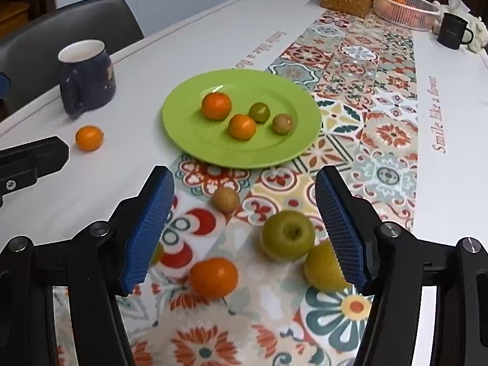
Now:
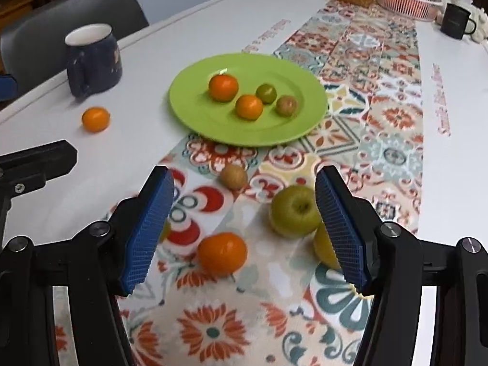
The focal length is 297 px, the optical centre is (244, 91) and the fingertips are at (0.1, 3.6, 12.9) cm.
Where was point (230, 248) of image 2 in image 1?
[221, 274]
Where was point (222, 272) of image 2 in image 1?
[214, 295]
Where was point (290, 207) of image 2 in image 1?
[281, 233]
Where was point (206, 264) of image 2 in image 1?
[198, 287]
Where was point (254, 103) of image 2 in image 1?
[247, 123]
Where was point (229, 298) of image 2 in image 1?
[221, 320]
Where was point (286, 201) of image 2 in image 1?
[277, 226]
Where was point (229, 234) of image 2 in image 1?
[221, 259]
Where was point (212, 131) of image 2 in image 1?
[204, 152]
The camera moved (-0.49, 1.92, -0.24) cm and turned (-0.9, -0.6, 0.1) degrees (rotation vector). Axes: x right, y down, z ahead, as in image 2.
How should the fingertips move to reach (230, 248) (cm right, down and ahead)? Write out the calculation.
Match in image 1: (221, 274)
Lens distortion: too large to triangulate
Depth by eye: about 20.4 cm
Right of the camera: about -1.1 cm
Down from the camera: about 11.9 cm
From the fingertips = (right, down, depth) - fingertips = (-1.1, 11.9, 20.4) - (0.1, 3.6, 12.9) = (-1.2, 8.3, 7.5) cm
Between the fingers? no
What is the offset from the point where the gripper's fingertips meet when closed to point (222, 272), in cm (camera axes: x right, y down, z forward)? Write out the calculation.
Match in image 1: (214, 295)
Lens distortion: too large to triangulate
Depth by eye: about 19.9 cm
Right of the camera: about -1.7 cm
Down from the camera: about 14.0 cm
From the fingertips = (right, down, depth) - fingertips = (-1.7, 14.0, 19.9) - (0.1, 3.6, 12.9) = (-1.8, 10.4, 7.0) cm
Between the fingers? no
